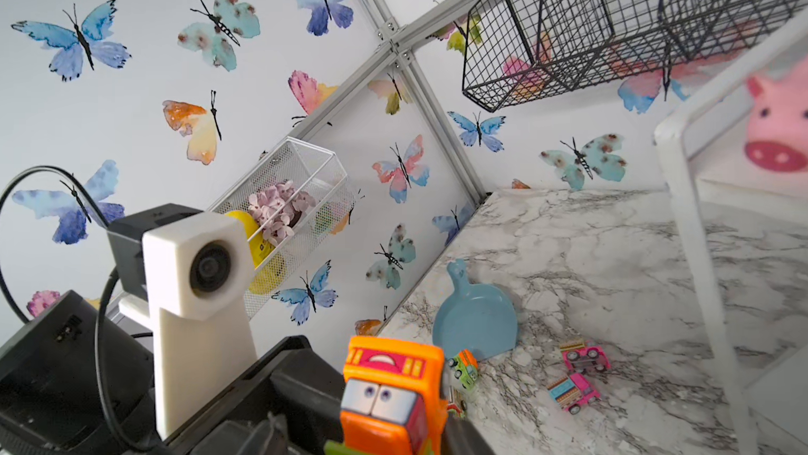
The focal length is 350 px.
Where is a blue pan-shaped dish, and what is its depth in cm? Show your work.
Pixel: (475, 317)
Endpoints: (441, 305), (517, 323)
Apparent size = sqrt((517 - 441)^2 + (323 - 305)^2) = 78 px
Real size: about 13.4 cm
Depth = focal length * real size / apparent size = 350 * 13.4 / 78 = 60.1 cm
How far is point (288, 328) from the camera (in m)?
0.741
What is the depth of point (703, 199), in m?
0.153
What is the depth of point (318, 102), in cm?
71.3
